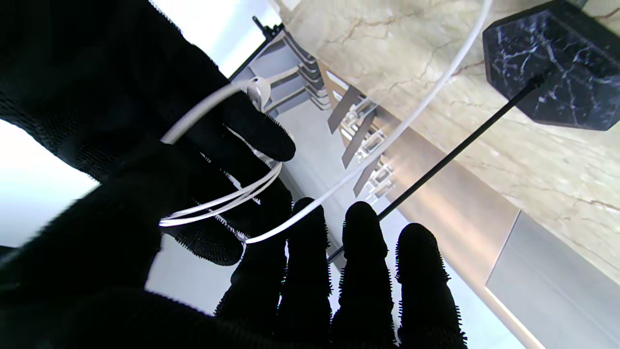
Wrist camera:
Where along the depth axis is the spot at <21, 32>, counting from the camera? (Unit: cm) 10.4
Tell me how far into the scene the spot at <356, 69> sits, measured from the camera. (Unit: cm) 54.2
I want to know how far the spot at <414, 43> is from the camera. (Unit: cm) 29.6
Compare the spot at <46, 123> with the spot at <489, 211>: which one is closer to the camera? spot at <46, 123>
Please determine how far apart the spot at <356, 69> and the spot at <489, 211> are. (Unit: cm) 36.3
Distance of the spot at <439, 284> from the lens? (Unit: cm) 10.4
Please tell me the depth of the spot at <488, 198> as seen from the camera. (Unit: cm) 45.4
